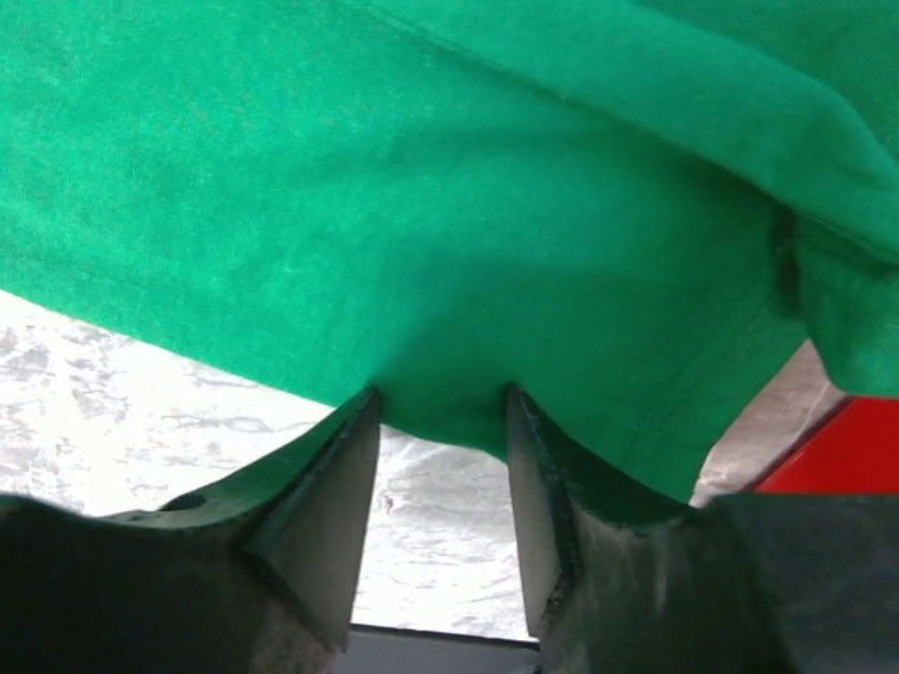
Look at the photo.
Prompt: I'm aiming for the green cloth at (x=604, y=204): left or right from here?
Response: right

